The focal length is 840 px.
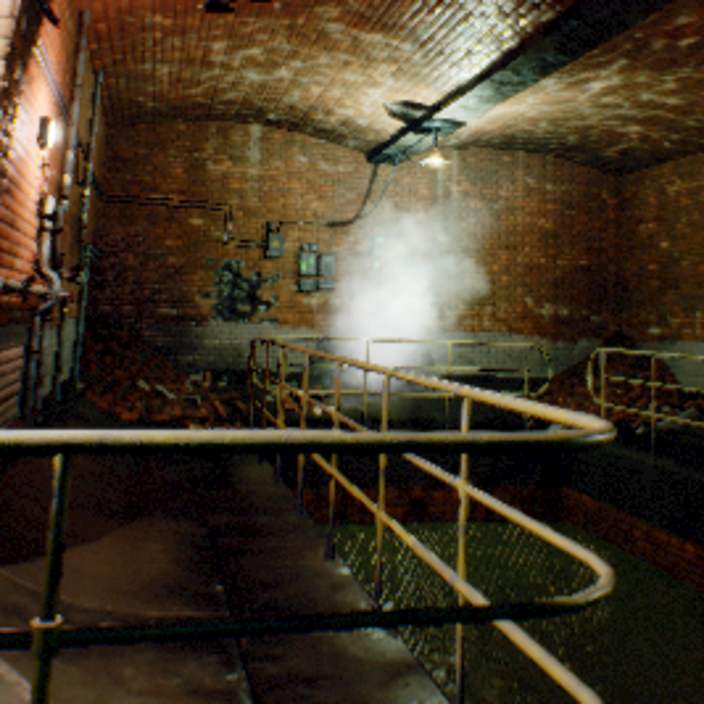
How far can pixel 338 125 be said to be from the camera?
1302 cm

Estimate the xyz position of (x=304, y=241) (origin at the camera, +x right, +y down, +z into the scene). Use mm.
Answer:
(-779, -1964, 14270)

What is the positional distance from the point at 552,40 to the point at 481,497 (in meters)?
5.64

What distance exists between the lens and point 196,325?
14.0 meters

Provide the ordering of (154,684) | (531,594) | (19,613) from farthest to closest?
(531,594)
(19,613)
(154,684)

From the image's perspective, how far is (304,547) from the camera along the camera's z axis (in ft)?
20.8

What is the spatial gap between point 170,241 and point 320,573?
9.09 meters

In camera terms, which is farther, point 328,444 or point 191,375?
point 191,375

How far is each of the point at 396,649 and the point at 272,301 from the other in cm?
1009

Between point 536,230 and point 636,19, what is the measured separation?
330 inches

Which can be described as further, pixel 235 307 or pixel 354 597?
pixel 235 307

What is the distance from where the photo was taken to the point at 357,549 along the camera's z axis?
40.7 ft

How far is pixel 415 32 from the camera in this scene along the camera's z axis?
8541mm

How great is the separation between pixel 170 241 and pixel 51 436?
12.3 m

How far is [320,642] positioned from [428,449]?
2823 mm

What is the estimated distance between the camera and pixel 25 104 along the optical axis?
18.5 ft

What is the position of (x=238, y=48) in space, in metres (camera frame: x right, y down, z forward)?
(-1.38, -3.70, 9.79)

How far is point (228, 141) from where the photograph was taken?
13881mm

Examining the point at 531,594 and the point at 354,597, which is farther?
the point at 531,594

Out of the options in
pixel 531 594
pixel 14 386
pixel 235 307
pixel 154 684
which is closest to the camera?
pixel 154 684

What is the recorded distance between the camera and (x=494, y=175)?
15.0 meters

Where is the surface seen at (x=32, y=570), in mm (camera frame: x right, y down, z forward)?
(-1554, 1006, 4583)

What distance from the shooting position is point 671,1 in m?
6.43
